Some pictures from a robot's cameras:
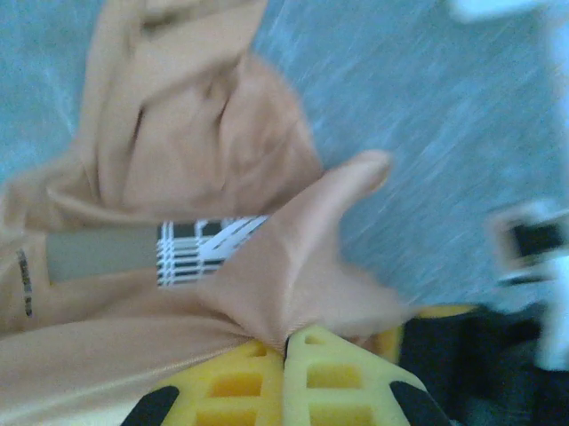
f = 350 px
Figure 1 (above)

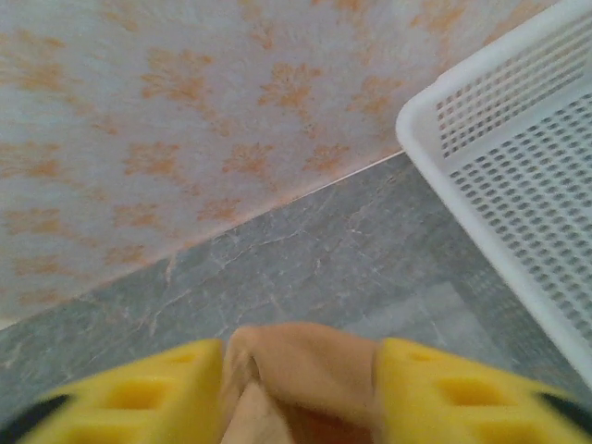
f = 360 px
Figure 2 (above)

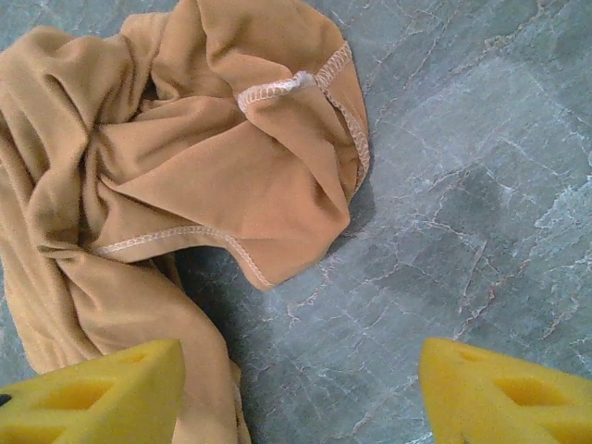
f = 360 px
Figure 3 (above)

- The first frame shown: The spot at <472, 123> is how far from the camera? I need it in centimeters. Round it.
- approximately 35 cm
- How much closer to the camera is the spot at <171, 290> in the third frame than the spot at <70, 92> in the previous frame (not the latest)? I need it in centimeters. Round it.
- 7 cm
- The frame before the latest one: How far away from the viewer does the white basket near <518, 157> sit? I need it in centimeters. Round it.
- approximately 39 cm
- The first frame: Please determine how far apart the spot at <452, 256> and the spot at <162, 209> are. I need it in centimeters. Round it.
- approximately 27 cm
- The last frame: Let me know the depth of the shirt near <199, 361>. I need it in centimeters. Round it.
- approximately 18 cm
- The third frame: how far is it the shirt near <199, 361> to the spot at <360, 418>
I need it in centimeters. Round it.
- approximately 9 cm
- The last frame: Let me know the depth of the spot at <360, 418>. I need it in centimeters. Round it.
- approximately 19 cm
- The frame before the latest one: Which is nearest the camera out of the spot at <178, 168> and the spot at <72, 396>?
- the spot at <72, 396>
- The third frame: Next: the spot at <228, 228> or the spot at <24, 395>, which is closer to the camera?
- the spot at <24, 395>
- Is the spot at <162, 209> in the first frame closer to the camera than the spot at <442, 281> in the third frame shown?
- no
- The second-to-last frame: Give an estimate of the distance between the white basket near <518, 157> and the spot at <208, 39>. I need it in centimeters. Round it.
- approximately 33 cm
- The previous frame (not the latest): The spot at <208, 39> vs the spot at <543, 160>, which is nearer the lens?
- the spot at <208, 39>
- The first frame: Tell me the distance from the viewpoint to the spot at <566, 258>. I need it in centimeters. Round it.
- approximately 15 cm
